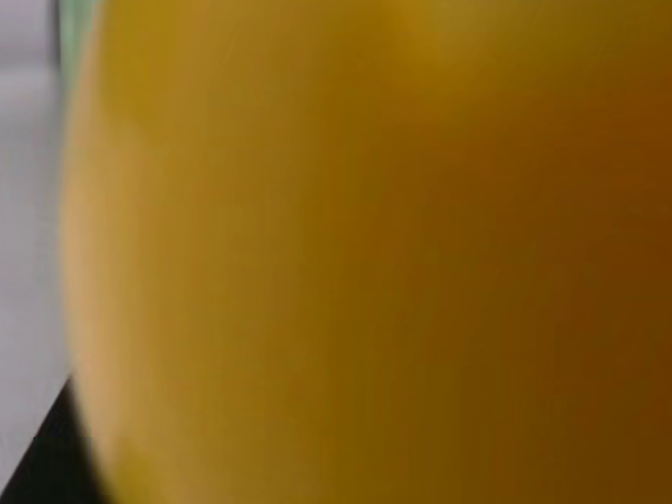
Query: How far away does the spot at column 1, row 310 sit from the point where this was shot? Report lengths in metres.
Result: Roughly 0.122 metres from the viewpoint.
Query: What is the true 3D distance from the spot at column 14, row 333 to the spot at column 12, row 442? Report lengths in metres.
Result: 0.023 metres
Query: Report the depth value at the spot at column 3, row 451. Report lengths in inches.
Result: The spot at column 3, row 451 sits about 4.6 inches away.
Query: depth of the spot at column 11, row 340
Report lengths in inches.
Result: It's about 4.8 inches away.
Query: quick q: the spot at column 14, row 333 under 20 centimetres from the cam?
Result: Yes
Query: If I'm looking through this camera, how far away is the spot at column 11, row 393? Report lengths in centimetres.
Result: The spot at column 11, row 393 sits about 11.9 centimetres away.
